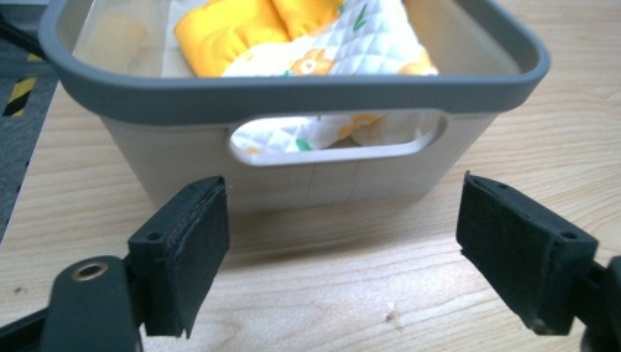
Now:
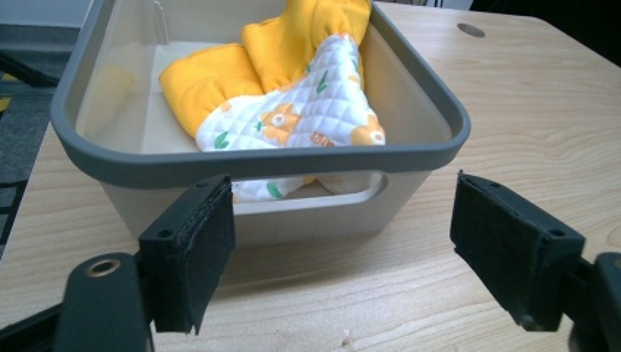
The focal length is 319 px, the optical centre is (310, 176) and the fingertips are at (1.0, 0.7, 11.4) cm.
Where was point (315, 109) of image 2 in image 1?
[353, 49]
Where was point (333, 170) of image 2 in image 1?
[379, 108]
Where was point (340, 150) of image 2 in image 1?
[388, 80]
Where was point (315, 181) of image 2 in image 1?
[350, 137]
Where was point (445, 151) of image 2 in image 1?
[519, 87]
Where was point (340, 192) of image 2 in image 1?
[384, 144]
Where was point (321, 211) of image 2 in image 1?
[363, 165]
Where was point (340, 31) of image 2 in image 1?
out of view
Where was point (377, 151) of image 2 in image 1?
[435, 82]
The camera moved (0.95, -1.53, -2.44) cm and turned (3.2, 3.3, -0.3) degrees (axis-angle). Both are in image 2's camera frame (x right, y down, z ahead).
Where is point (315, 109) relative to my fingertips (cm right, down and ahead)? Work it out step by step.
In image 1: (353, 49)
Lens distortion: small
With the camera's turn undone = (353, 49) rotated by (-3.2, -3.3, 0.3) degrees = (334, 70)
Parallax in y = 70 - 109 = -39 px
Pixels from centre = 70 - 176 = -106 px
Depth = (focal length * move down - pixels from centre * move ahead) / parallax = (319 * (-1.53) - (-106) * (-2.44)) / (-39) = (-488.07 - 258.64) / (-39) = -746.71 / (-39) = 19.1 cm
Right of the camera = (x - centre x) * depth / focal length = (315 - 310) * 19.1 / 319 = 0.3 cm
Down from the camera = (y - centre y) * depth / focal length = (109 - 176) * 19.1 / 319 = -4.0 cm
Offset = (right, down, depth) - fingertips = (0.3, -4.0, 19.1) - (1.0, 0.7, 11.4) = (-0.7, -4.7, 7.7) cm
Between the fingers? no
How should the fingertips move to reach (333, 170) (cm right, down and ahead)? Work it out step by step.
In image 1: (379, 108)
Lens distortion: small
With the camera's turn undone = (379, 108) rotated by (-3.2, -3.3, 0.3) degrees = (360, 127)
Parallax in y = 127 - 170 = -43 px
Pixels from centre = 127 - 176 = -49 px
Depth = (focal length * move down - pixels from centre * move ahead) / parallax = (319 * (-1.53) - (-49) * (-2.44)) / (-43) = (-488.07 - 119.56) / (-43) = -607.63 / (-43) = 14.1 cm
Right of the camera = (x - centre x) * depth / focal length = (333 - 310) * 14.1 / 319 = 1.0 cm
Down from the camera = (y - centre y) * depth / focal length = (170 - 176) * 14.1 / 319 = -0.3 cm
Offset = (right, down, depth) - fingertips = (1.0, -0.3, 14.1) - (1.0, 0.7, 11.4) = (0.0, -1.0, 2.7) cm
Between the fingers? no
